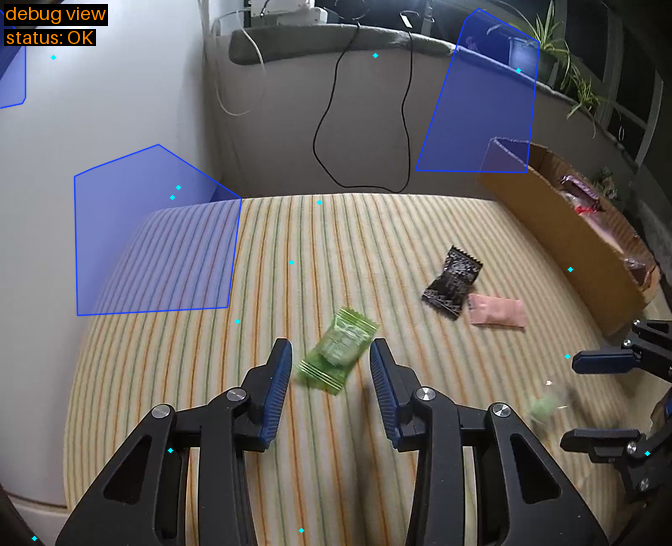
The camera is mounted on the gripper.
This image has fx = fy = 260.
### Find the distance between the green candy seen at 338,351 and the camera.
Around 13.5 centimetres.

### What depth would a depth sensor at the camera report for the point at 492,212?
Roughly 23.2 centimetres.

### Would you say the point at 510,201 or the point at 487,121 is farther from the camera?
Farther: the point at 487,121

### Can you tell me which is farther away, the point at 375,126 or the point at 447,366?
That would be the point at 375,126.

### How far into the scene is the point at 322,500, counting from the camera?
I'd estimate 8.5 centimetres.

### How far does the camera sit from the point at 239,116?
Approximately 40.5 centimetres.

